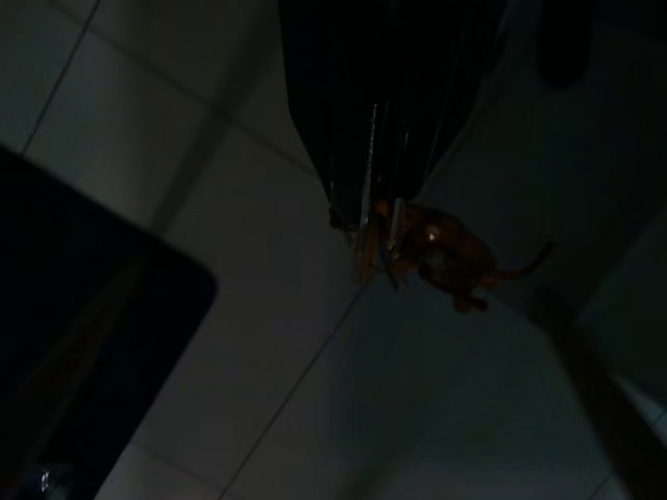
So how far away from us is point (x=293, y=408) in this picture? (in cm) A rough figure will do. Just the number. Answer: 77
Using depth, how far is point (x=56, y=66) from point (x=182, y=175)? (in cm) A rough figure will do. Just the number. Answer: 26
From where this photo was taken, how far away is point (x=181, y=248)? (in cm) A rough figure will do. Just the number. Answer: 69
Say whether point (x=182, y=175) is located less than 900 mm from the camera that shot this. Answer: yes
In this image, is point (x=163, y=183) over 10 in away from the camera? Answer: yes
